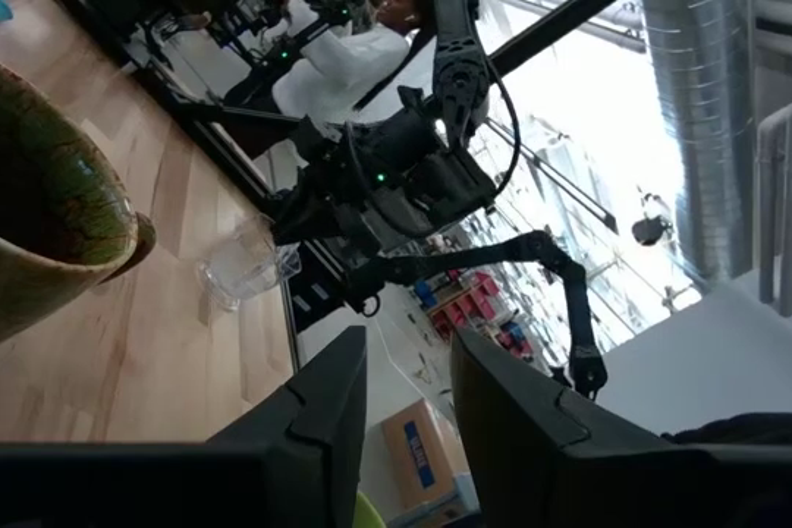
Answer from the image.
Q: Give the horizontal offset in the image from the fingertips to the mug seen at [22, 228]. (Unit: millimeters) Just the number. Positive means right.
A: -176
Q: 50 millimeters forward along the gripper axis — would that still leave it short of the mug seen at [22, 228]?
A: yes
